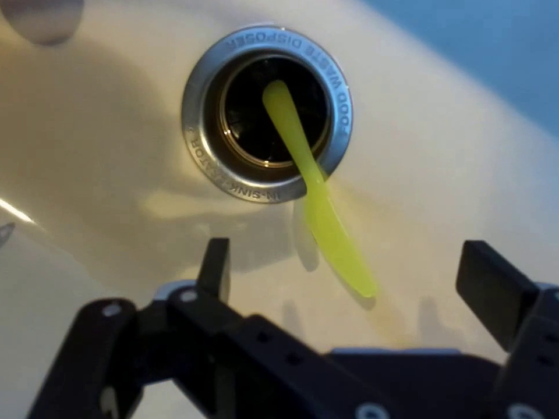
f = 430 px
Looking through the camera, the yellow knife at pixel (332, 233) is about 0.27 meters away.
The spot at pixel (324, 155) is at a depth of 0.28 meters.
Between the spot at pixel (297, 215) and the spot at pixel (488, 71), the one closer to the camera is the spot at pixel (488, 71).
